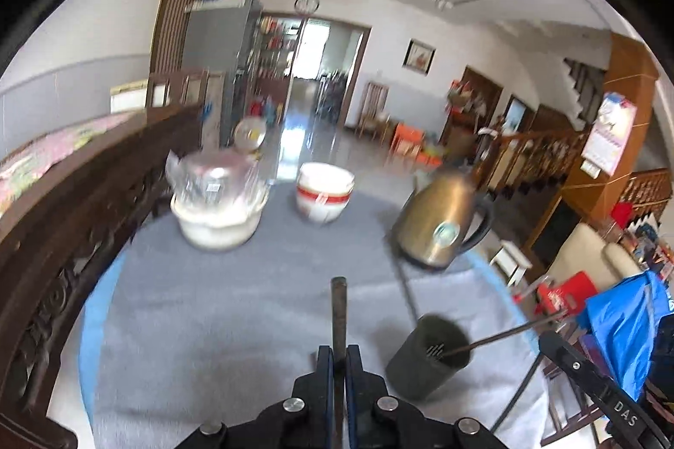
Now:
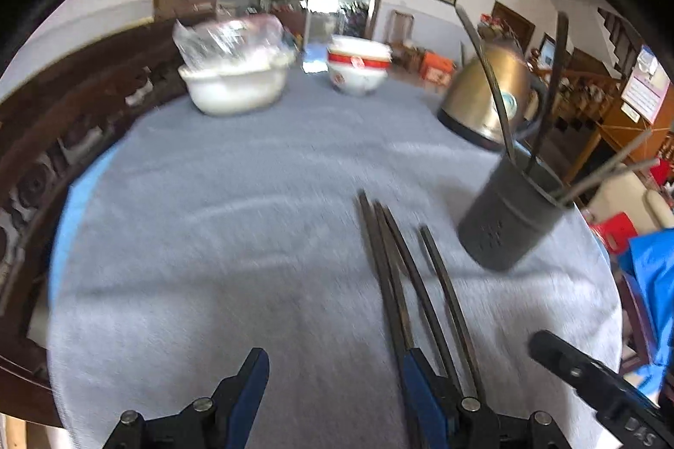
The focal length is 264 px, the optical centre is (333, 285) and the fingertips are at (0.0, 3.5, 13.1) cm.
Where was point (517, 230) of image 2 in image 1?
[430, 375]
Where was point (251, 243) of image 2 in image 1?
[240, 390]
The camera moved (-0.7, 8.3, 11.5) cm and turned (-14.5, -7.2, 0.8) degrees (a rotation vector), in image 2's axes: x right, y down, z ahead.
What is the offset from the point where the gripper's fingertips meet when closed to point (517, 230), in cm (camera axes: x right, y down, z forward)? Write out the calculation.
In image 1: (430, 375)
Lens distortion: too large to triangulate
Depth ≈ 18.5 cm
Right of the camera ≈ 16.0 cm
Down from the camera ≈ -4.8 cm
Offset = (right, down, depth) - fingertips = (16.0, -4.8, 18.5) - (0.0, 3.5, 13.1) = (16.0, -8.3, 5.4) cm
Would closing now pinch that exact spot? no
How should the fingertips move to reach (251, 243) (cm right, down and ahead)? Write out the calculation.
In image 1: (240, 390)
Lens distortion: too large to triangulate
Depth ≈ 19.8 cm
Right of the camera ≈ -6.4 cm
Down from the camera ≈ -3.3 cm
Offset = (right, down, depth) - fingertips = (-6.4, -3.3, 19.8) - (0.0, 3.5, 13.1) = (-6.4, -6.8, 6.7) cm
Would closing now pinch that exact spot? no
